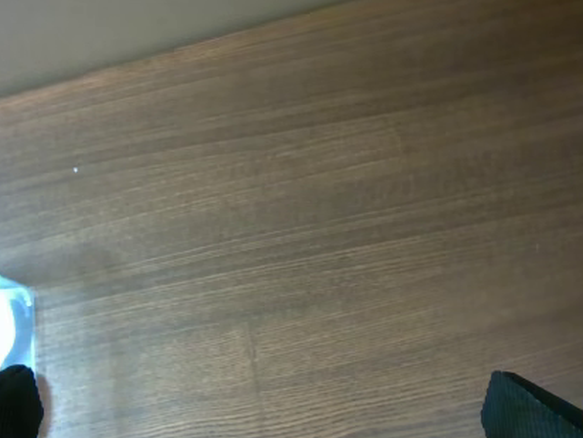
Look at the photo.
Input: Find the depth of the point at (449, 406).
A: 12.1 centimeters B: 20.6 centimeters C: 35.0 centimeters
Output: C: 35.0 centimeters
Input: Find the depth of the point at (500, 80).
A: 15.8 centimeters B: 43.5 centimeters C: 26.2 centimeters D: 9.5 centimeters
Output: B: 43.5 centimeters
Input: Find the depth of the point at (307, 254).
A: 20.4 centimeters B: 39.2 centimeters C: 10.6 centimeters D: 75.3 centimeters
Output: B: 39.2 centimeters
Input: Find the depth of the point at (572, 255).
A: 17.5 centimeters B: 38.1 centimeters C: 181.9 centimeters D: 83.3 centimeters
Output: B: 38.1 centimeters
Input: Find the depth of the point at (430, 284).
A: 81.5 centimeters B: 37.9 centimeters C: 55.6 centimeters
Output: B: 37.9 centimeters
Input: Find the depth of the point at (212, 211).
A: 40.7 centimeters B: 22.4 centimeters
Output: A: 40.7 centimeters
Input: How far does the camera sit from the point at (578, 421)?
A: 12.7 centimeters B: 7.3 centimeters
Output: B: 7.3 centimeters
